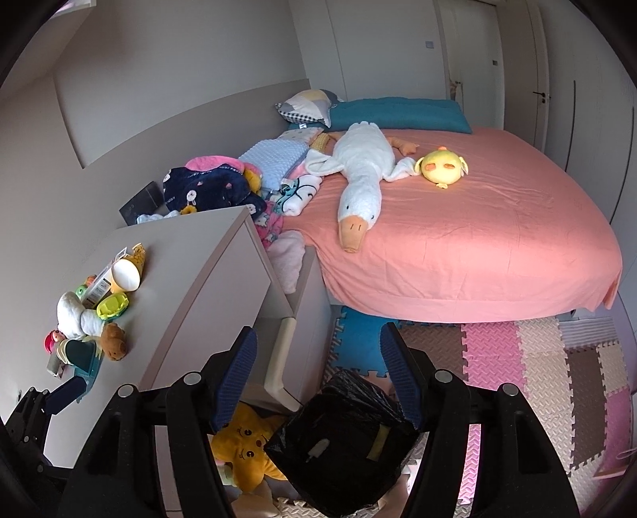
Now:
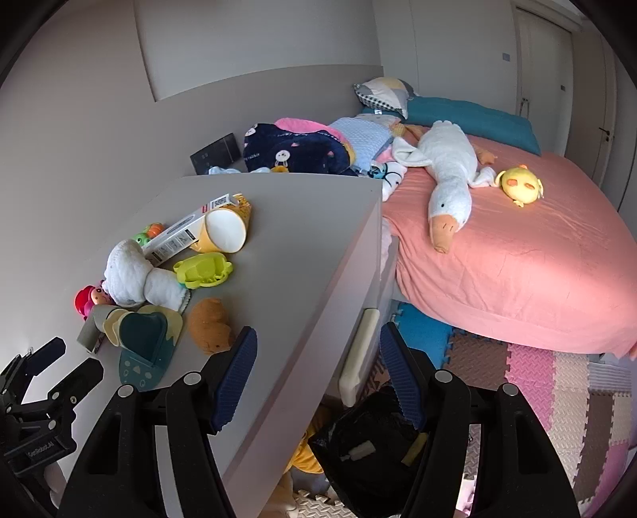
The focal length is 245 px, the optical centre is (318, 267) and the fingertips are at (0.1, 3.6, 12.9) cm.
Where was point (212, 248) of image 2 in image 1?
[118, 289]
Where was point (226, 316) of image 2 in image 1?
[122, 334]
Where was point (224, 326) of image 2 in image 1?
[118, 340]
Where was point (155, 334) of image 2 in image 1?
[90, 355]
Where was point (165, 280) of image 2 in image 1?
[91, 317]
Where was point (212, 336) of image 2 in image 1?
[110, 347]
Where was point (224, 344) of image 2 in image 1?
[118, 351]
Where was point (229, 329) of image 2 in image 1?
[121, 342]
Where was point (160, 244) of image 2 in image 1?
[90, 291]
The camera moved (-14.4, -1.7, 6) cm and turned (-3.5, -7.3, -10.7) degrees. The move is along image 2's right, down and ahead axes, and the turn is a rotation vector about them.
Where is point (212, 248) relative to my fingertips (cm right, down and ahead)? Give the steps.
In image 1: (118, 289)
Lens distortion: too large to triangulate
Depth by eye ≈ 25.0 cm
Right of the camera ≈ -11.7 cm
Down from the camera ≈ -2.2 cm
Offset = (right, down, depth) - fingertips = (-11.7, -2.2, 25.0) - (0.1, 3.6, 12.9) = (-11.8, -5.8, 12.1) cm
Would closing now pinch that exact spot? no
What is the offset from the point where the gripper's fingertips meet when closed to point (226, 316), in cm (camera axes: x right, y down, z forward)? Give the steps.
In image 1: (122, 334)
Lens distortion: too large to triangulate
Depth by eye ≈ 18.7 cm
Right of the camera ≈ -7.5 cm
Down from the camera ≈ 3.9 cm
Offset = (right, down, depth) - fingertips = (-7.5, 3.9, 18.7) - (0.1, 3.6, 12.9) = (-7.6, 0.3, 5.8) cm
Would closing now pinch that exact spot? no
